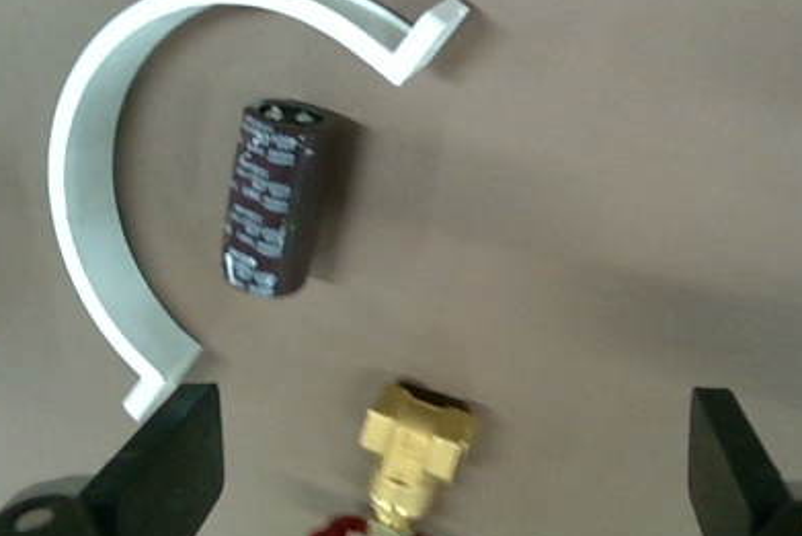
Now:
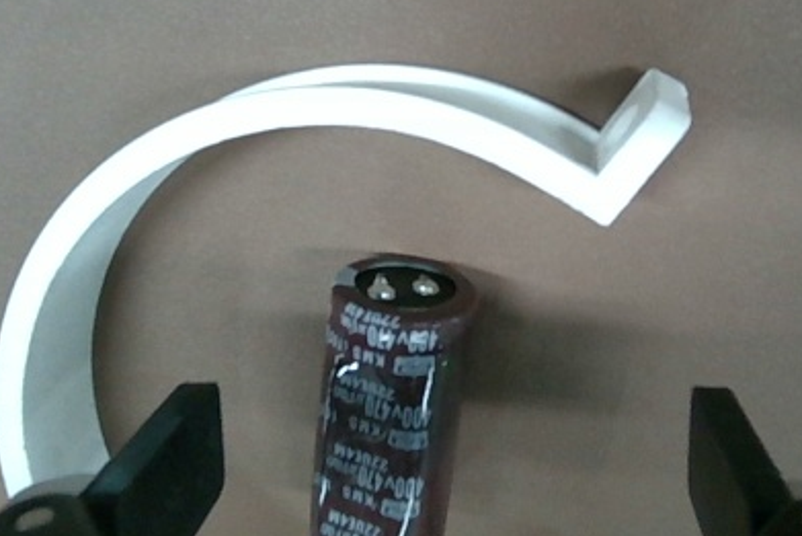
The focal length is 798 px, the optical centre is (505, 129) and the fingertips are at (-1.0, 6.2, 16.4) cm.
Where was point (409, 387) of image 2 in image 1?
[277, 171]
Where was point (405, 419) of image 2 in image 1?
[273, 191]
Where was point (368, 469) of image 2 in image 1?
[251, 221]
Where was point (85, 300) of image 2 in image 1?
[110, 106]
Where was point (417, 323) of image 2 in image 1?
[285, 132]
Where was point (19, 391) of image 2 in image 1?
[63, 151]
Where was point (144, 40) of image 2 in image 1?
out of view
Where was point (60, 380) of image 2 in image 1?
[89, 149]
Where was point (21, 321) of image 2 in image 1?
[67, 106]
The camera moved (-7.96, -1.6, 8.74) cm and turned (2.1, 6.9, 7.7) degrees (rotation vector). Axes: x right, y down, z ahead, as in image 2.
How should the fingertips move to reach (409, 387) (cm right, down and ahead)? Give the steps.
Match in image 1: (277, 171)
Lens distortion: small
With the camera's turn undone = (277, 171) rotated by (-2.1, -6.9, -7.7) degrees = (178, 241)
Shift in x = 178 - 409 = -231 px
Pixels from centre = 178 - 505 = -327 px
Depth = (focal length * move right - pixels from centre * move ahead) / shift = (798 * (-7.96) - (-327) * 8.74) / (-231) = (-6352.08 - (-2857.98)) / (-231) = -3494.1 / (-231) = 15.1 cm
Right of the camera = (x - centre x) * depth / focal length = (409 - 505) * 15.1 / 798 = -1.8 cm
Down from the camera = (y - centre y) * depth / focal length = (387 - 129) * 15.1 / 798 = 4.9 cm
From the fingertips = (right, down, depth) - fingertips = (-1.8, 4.9, 15.1) - (-1.0, 6.2, 16.4) = (-0.8, -1.3, -1.3) cm
Between the fingers? maybe
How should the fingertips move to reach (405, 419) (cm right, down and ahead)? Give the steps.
Match in image 1: (273, 191)
Lens distortion: small
With the camera's turn undone = (273, 191) rotated by (-2.1, -6.9, -7.7) degrees = (177, 263)
Shift in x = 177 - 405 = -228 px
Pixels from centre = 177 - 505 = -328 px
Depth = (focal length * move right - pixels from centre * move ahead) / shift = (798 * (-7.96) - (-328) * 8.74) / (-228) = (-6352.08 - (-2866.72)) / (-228) = -3485.36 / (-228) = 15.3 cm
Right of the camera = (x - centre x) * depth / focal length = (405 - 505) * 15.3 / 798 = -1.9 cm
Down from the camera = (y - centre y) * depth / focal length = (419 - 129) * 15.3 / 798 = 5.6 cm
From the fingertips = (right, down, depth) - fingertips = (-1.9, 5.6, 15.3) - (-1.0, 6.2, 16.4) = (-0.9, -0.6, -1.1) cm
Between the fingers? yes
